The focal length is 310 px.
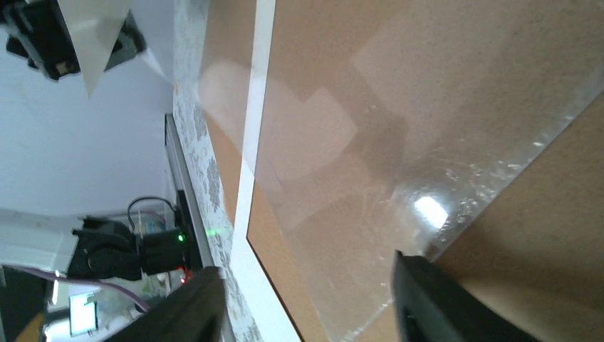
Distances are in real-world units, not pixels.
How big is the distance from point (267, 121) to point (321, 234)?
0.080m

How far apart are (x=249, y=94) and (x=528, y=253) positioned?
0.183 metres

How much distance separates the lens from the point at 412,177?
96mm

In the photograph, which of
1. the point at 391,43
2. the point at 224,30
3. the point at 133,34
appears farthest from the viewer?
the point at 133,34

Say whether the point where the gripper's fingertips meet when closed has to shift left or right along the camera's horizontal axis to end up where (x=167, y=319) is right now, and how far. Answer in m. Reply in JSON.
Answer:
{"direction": "left", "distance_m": 0.028}

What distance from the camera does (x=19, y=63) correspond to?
484 mm

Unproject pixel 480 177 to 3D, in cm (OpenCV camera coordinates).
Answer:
(4.5, 0.1, 7.7)

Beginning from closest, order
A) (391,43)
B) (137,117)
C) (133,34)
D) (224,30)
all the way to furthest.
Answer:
(391,43), (224,30), (133,34), (137,117)

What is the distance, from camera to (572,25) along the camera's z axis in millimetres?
59

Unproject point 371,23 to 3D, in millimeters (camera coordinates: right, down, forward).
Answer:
(24, -52, 105)

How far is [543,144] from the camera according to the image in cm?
6.5

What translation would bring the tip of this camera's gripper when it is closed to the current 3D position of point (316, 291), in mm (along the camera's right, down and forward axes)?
(5, 25, 58)

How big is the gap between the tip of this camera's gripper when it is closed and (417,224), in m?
0.038

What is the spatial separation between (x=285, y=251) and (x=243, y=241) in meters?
0.075

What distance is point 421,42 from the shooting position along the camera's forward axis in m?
0.088

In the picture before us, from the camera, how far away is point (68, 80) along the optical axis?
20.81 inches

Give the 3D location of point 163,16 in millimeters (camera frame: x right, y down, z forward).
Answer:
(-235, -265, 510)

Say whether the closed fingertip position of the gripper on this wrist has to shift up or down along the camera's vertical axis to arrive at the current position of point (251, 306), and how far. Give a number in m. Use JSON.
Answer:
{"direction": "down", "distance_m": 0.073}

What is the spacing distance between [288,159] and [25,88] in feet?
1.927

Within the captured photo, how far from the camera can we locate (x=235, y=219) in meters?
0.267

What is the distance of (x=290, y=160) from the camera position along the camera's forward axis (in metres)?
0.166

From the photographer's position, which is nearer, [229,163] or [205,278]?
[205,278]

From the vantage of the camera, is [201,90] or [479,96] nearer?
[479,96]

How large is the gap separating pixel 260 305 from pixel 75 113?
1.858 feet

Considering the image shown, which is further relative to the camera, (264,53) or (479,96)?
(264,53)

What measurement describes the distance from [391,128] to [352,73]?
0.095ft

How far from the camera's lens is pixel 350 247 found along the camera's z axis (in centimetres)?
12.7
